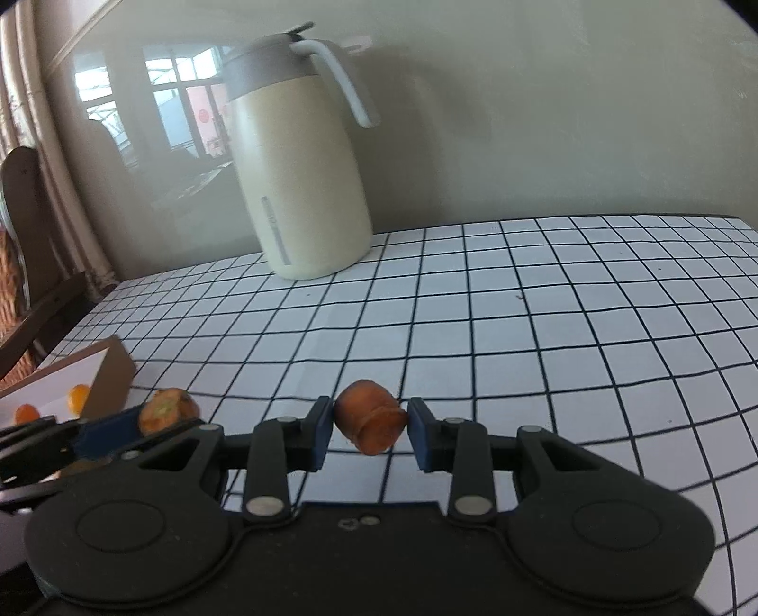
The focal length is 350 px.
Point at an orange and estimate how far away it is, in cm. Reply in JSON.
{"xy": [80, 392], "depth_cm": 25.3}
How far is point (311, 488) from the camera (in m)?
0.18
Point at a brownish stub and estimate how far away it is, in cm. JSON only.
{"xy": [369, 418], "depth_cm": 12.7}
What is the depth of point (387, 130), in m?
0.40
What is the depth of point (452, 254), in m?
0.36
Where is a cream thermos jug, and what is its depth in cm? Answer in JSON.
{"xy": [293, 155], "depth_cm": 31.0}
